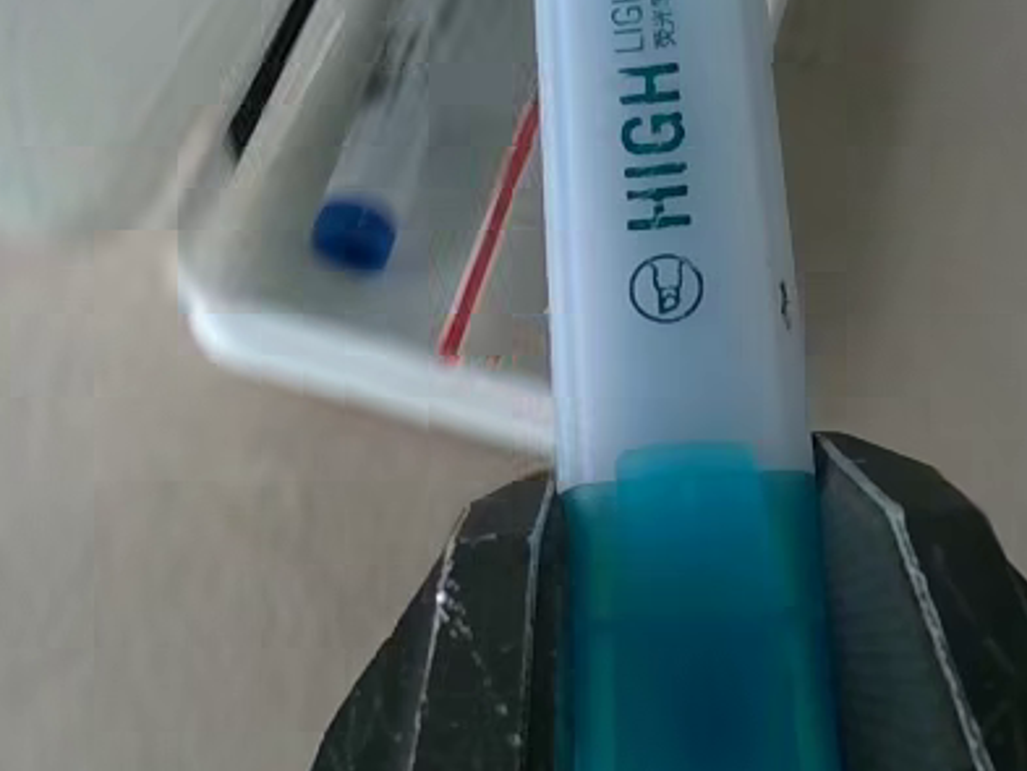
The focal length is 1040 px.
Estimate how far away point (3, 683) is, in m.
0.15
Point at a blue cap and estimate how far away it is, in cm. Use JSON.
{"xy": [354, 231], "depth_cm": 17.6}
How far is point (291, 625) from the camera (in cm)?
15.7
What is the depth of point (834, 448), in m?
0.09
